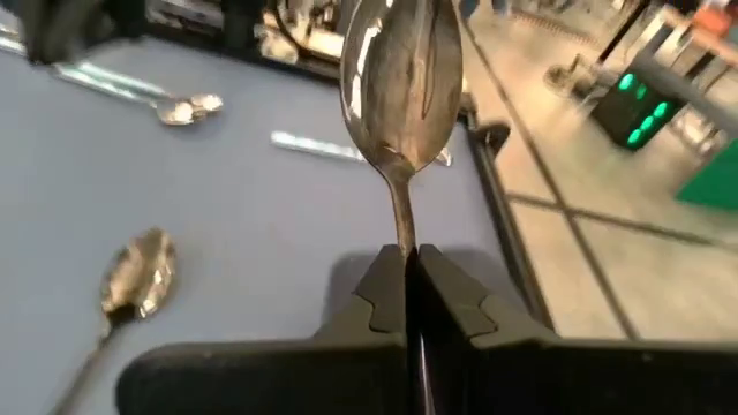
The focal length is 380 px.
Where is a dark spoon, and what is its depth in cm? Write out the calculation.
Position in the image: (401, 80)
Endpoints: (347, 127), (452, 127)
Size in pixels = 452 - 347 = 105 px
Physical size ≈ 3.3 cm
Depth = focal length × physical size / size in pixels = 380 × 3.3 / 105 = 11.9 cm
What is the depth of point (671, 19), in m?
2.792
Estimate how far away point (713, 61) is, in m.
2.932
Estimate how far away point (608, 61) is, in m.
3.662
